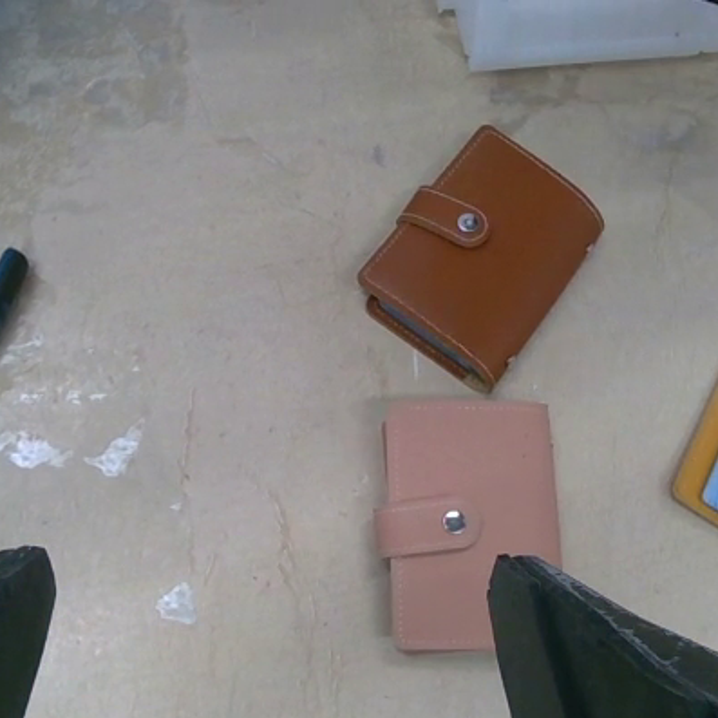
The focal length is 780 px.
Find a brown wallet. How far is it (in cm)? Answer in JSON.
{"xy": [465, 275], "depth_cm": 35.6}
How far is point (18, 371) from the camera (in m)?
0.35
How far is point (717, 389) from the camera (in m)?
0.37
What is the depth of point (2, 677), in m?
0.12
